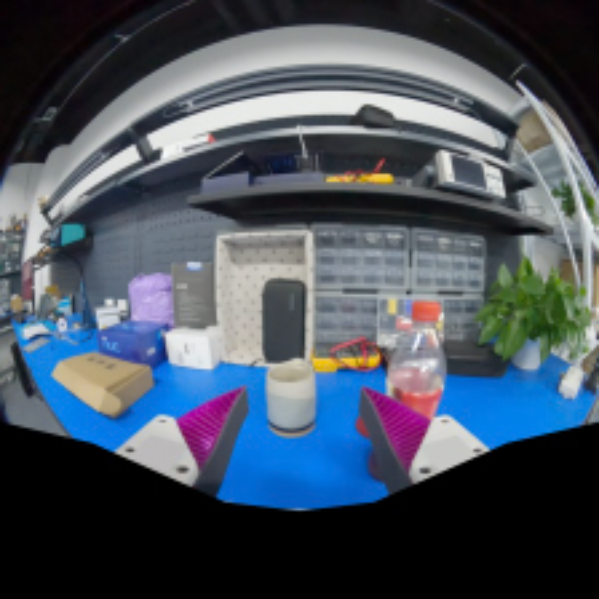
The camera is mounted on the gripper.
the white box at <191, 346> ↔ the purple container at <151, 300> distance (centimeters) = 23.1
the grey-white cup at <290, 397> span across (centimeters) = 6.7
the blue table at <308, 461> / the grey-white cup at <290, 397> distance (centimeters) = 10.2
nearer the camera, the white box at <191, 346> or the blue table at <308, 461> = blue table
